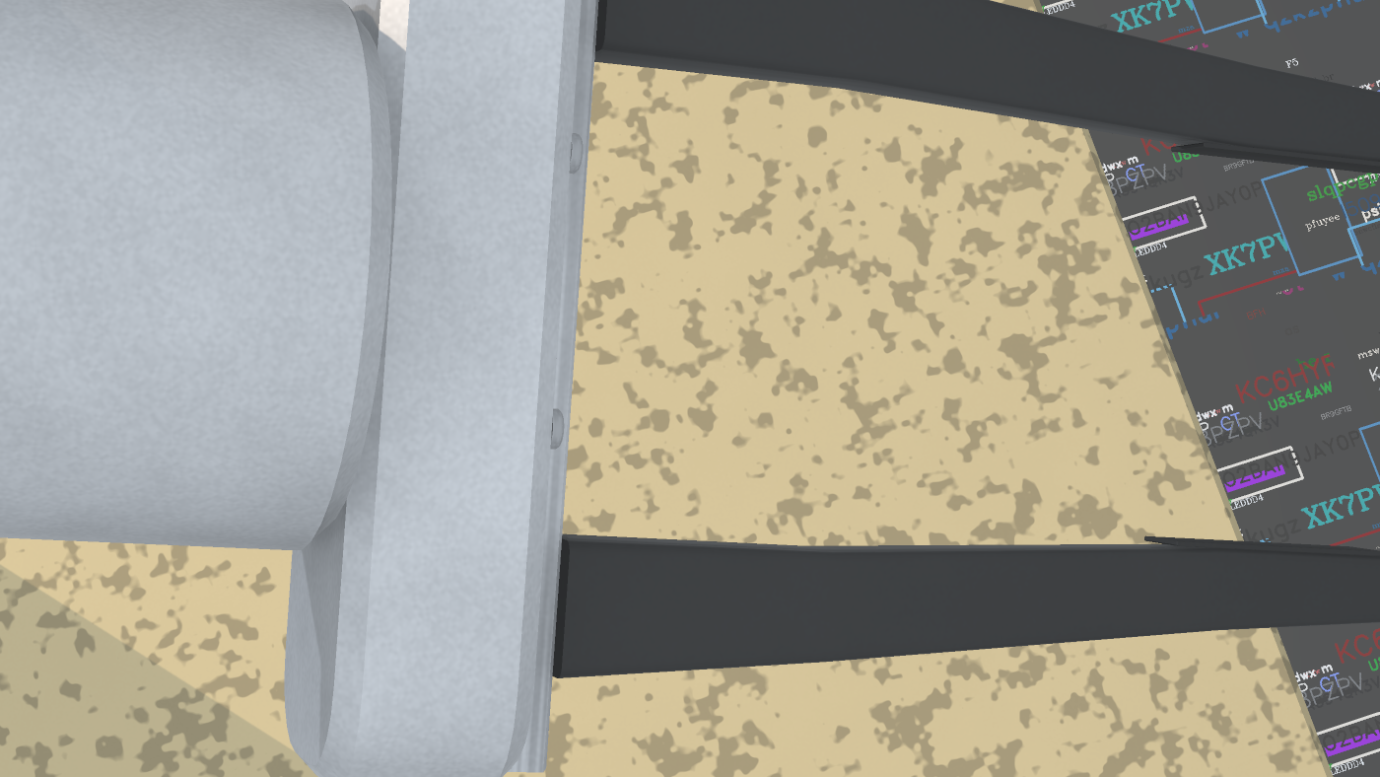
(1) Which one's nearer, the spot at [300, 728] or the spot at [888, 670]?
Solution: the spot at [300, 728]
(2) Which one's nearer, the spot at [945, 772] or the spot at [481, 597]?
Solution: the spot at [481, 597]
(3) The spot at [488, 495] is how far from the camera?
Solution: 301 mm
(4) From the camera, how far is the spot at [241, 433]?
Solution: 282 mm
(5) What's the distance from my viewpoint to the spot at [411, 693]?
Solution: 299 mm
